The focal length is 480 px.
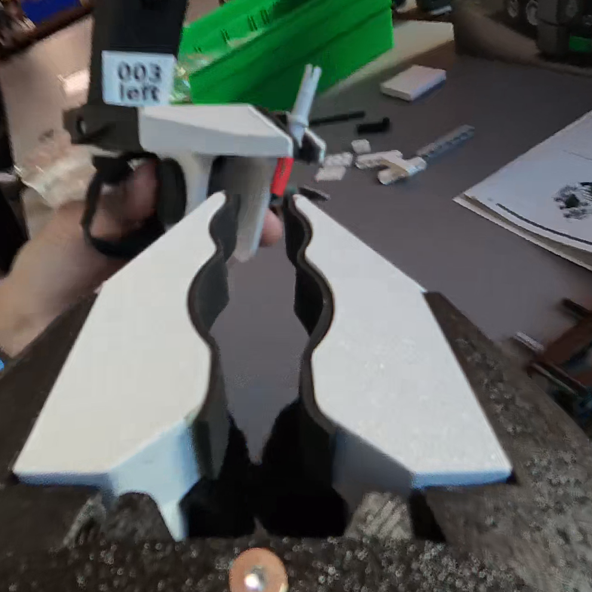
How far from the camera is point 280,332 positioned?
0.330m

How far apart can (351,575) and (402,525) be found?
0.011 m

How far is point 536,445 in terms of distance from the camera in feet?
0.235

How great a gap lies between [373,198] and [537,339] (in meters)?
0.177

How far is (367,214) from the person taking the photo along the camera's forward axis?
0.383 metres

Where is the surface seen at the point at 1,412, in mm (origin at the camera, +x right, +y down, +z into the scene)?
(-44, 17, 71)

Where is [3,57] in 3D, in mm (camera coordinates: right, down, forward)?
(-1500, -1241, 2262)

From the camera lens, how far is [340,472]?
0.244ft

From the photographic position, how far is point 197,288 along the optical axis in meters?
0.096

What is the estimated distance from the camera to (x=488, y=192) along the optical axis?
0.349 metres

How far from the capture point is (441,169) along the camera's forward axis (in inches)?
15.41

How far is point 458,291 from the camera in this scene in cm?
30.3

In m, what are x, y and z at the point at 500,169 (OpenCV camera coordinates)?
(0.154, -0.100, 0.366)

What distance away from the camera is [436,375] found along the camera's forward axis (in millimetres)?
81
